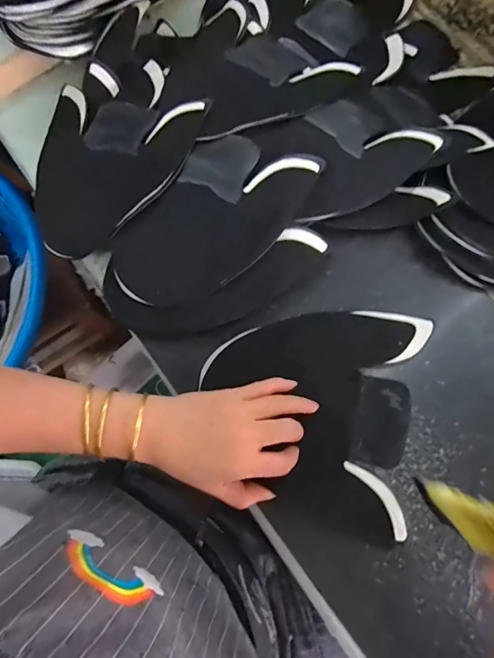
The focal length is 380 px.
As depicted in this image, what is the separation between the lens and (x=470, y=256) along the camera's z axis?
37.1 centimetres

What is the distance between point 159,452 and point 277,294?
181mm

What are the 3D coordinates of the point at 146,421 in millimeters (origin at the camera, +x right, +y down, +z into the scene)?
(-75, 69, 285)

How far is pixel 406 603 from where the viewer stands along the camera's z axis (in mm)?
319

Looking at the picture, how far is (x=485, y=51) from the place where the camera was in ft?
1.503

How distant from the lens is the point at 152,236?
381 mm

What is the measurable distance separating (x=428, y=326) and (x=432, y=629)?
25.6cm

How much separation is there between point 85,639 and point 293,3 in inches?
26.05

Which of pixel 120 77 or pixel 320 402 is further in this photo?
pixel 120 77

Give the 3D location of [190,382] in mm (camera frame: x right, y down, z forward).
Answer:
(-53, 51, 360)

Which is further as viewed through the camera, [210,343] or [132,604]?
[210,343]

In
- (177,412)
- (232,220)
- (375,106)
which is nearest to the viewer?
(177,412)

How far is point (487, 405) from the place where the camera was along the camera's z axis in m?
0.349

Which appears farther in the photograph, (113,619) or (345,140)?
(345,140)

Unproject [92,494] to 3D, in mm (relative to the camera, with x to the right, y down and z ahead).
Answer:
(-125, 134, 311)

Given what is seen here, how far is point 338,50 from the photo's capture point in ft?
1.565

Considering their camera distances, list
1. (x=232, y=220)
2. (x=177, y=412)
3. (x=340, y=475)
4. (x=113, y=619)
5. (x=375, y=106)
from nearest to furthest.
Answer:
(x=113, y=619), (x=177, y=412), (x=340, y=475), (x=232, y=220), (x=375, y=106)

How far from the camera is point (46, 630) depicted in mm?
174

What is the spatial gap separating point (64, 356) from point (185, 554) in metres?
0.689

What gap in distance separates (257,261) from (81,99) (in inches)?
11.96

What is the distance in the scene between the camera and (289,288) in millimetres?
376

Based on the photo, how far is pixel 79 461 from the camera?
452 mm

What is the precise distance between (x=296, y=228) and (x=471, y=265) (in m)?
0.172
